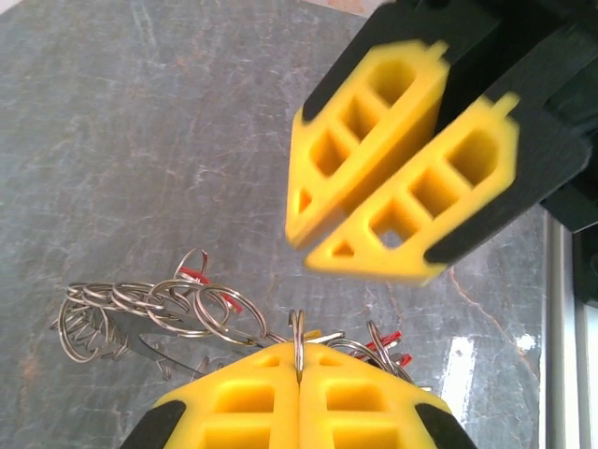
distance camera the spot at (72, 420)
About 24.8 cm
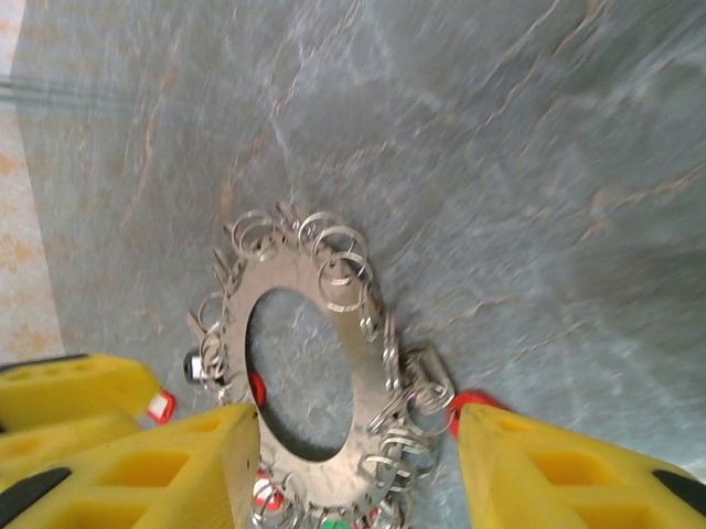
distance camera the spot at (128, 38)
About 31.2 cm
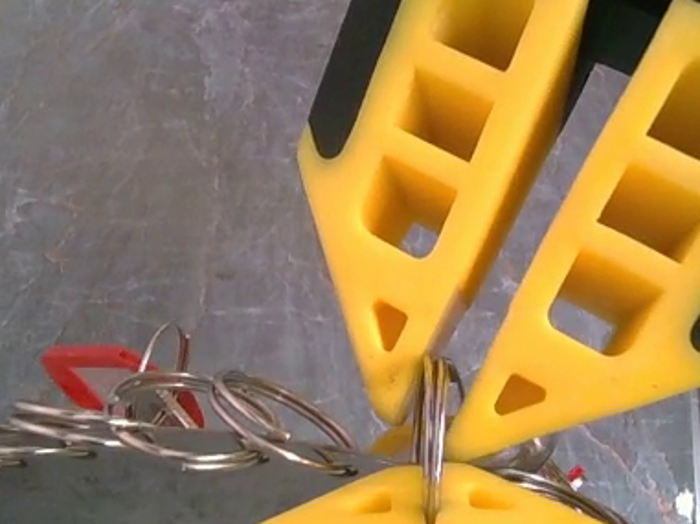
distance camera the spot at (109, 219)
About 35.5 cm
